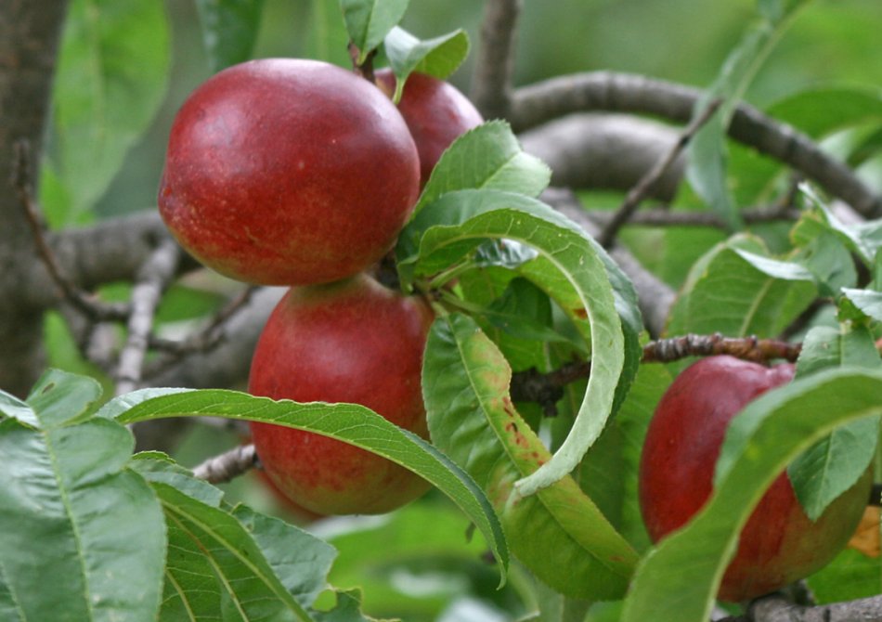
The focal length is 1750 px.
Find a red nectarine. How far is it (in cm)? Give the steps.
Location: (289, 172)
Endpoints: (162, 175), (419, 170)
Size in the image = √((419 - 162)² + (175 - 170)²) = 257 px
Real size ≈ 6.4 cm
Depth = focal length · real size / size in the image = 1750 · 6.4 / 257 = 43.6 cm
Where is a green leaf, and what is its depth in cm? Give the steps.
Location: (346, 432)
Endpoints: (146, 401), (499, 526)
Size in the image = √((499 - 146)² + (526 - 401)²) = 374 px
Real size ≈ 8.5 cm
Depth = focal length · real size / size in the image = 1750 · 8.5 / 374 = 39.8 cm
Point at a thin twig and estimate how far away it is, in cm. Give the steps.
Location: (653, 355)
Endpoints: (511, 388), (797, 343)
Size in the image = √((797 - 511)² + (388 - 343)²) = 290 px
Real size ≈ 7.7 cm
Depth = focal length · real size / size in the image = 1750 · 7.7 / 290 = 46.5 cm
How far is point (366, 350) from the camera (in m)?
0.444
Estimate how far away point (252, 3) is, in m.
0.627
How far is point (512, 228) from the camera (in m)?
0.429
